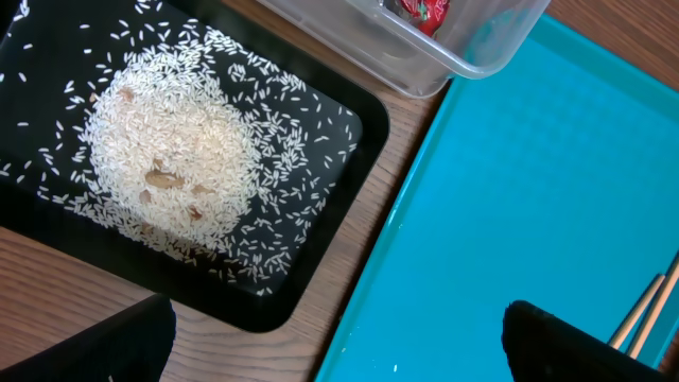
<question>does the black tray at (36,218) fall within 0.1 meters of gripper tips
(A) No
(B) Yes</question>
<answer>A</answer>
<question>Is the small brown food scrap at (161,179) on the left or right of the gripper as seen in the photo?
(A) right
(B) left</question>
<answer>B</answer>
<question>The gripper tips — how far from the teal tray at (534,219)?
(A) 0.050 meters
(B) 0.267 meters
(C) 0.088 meters
(D) 0.153 meters</question>
<answer>B</answer>
